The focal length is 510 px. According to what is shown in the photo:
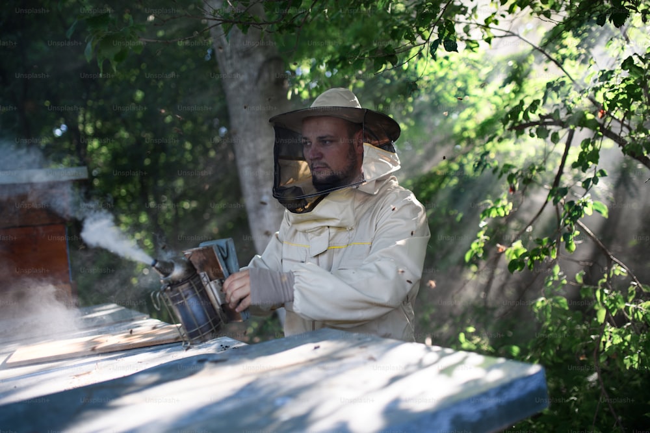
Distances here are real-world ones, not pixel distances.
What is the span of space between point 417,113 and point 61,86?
18.1 ft

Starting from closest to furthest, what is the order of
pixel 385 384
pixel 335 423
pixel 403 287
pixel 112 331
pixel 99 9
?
pixel 335 423
pixel 385 384
pixel 403 287
pixel 112 331
pixel 99 9

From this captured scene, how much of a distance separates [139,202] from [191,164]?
1.30m

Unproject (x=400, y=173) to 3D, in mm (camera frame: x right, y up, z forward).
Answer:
(1139, 651, 7730)

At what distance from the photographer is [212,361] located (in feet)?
5.20

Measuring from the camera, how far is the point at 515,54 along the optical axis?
479 cm

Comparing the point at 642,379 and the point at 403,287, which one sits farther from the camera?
the point at 642,379

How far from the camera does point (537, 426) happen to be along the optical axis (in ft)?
13.1

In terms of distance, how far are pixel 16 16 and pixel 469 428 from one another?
348 inches

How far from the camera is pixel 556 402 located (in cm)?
426

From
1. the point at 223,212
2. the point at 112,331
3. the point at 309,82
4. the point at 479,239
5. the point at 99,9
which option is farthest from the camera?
the point at 223,212

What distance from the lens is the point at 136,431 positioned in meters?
1.11

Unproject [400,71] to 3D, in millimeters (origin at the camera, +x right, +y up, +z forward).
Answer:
(855, 1651, 5805)

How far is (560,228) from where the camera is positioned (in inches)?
128

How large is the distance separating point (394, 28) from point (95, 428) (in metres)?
2.93

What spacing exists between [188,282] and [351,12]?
2.90 meters

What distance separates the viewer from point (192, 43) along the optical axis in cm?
458

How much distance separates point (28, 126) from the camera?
7934 mm

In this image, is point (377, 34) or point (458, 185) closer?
point (377, 34)

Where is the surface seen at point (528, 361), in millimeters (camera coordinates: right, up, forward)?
(1618, -1151, 4047)

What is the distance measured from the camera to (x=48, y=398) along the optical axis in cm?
138

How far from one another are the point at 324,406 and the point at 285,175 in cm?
243

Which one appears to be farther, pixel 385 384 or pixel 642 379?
pixel 642 379
